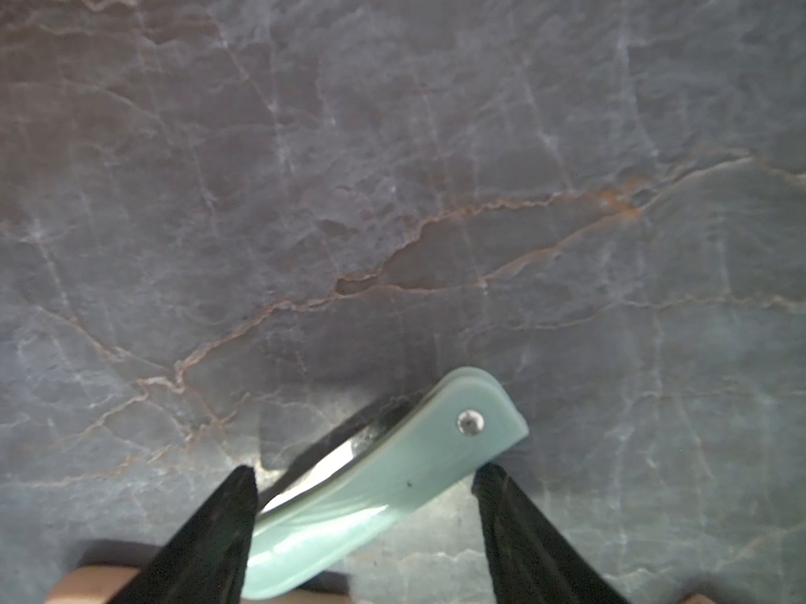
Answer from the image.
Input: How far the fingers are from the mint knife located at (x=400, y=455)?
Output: The mint knife located at (x=400, y=455) is 1.7 centimetres away.
